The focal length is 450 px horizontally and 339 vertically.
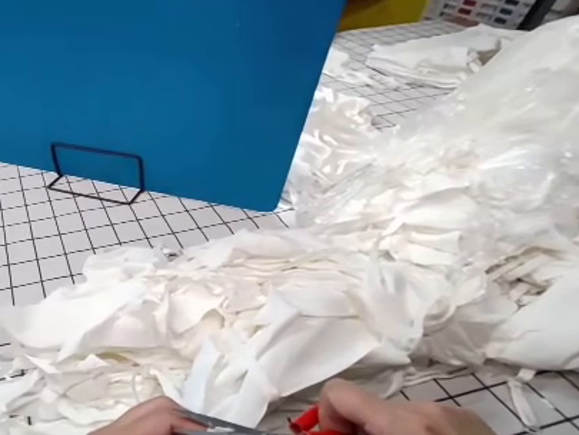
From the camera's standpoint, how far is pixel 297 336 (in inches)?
15.54

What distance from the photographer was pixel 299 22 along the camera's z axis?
1.473 feet

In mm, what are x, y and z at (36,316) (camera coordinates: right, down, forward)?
(-248, 136, 403)

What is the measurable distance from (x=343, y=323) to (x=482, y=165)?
355 millimetres

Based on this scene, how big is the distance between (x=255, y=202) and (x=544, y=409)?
39.4 cm

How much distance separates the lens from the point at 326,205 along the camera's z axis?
1.955 ft

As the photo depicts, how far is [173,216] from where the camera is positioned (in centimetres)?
63.5

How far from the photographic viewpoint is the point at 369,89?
1059 millimetres

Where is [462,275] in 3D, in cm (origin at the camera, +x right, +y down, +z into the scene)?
(17.2, 8.3, 58.4)

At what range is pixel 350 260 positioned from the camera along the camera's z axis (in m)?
0.535

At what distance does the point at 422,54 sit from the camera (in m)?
1.073

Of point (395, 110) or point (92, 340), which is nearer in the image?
point (92, 340)

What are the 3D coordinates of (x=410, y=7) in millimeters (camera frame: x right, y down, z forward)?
(386, -977, 1807)

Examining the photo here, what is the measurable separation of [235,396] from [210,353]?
0.051 m

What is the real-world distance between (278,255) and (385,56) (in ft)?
2.655

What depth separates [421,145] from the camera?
708 mm

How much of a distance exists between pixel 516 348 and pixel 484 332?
1.21 inches

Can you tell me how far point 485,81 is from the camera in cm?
79.8

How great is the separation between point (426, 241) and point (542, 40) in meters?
0.473
